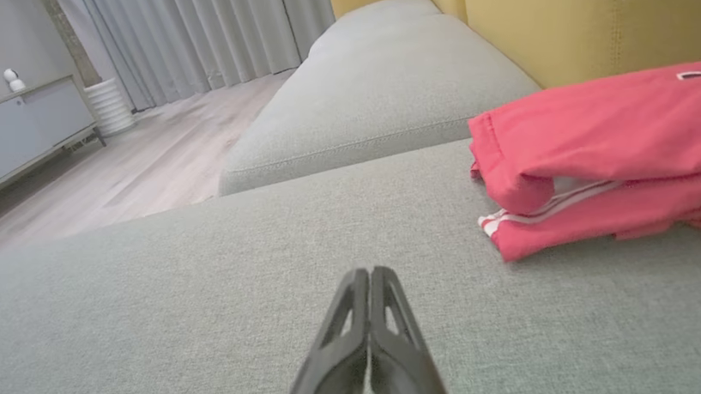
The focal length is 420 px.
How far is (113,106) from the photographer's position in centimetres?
332.1

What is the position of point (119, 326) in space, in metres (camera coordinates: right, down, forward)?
(-0.161, 0.090, 0.289)

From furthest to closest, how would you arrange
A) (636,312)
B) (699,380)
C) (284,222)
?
(284,222)
(636,312)
(699,380)

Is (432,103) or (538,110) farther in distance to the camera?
(432,103)

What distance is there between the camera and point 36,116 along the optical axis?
2.555 m

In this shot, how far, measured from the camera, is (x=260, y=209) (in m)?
0.403

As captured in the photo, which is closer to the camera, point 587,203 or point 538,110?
point 587,203

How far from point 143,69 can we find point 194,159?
2345 mm

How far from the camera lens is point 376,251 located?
283mm

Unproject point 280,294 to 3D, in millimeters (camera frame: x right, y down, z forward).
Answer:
(-46, 63, 269)

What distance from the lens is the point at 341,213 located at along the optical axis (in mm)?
345

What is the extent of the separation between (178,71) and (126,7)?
61.3cm

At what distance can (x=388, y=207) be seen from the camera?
0.336 meters

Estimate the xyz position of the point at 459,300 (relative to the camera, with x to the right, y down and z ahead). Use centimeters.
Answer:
(6.0, 5.7, 22.5)

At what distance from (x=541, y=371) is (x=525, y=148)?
0.139m

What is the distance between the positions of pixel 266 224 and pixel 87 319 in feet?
0.499

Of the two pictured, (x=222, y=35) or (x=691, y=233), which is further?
(x=222, y=35)

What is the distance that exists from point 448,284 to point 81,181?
2.658 m

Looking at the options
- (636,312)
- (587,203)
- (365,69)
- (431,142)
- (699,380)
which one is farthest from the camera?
(365,69)

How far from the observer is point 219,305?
0.908 feet

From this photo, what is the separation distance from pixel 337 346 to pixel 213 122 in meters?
2.850

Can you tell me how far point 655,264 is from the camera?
21.3 centimetres

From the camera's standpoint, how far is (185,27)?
3802 millimetres
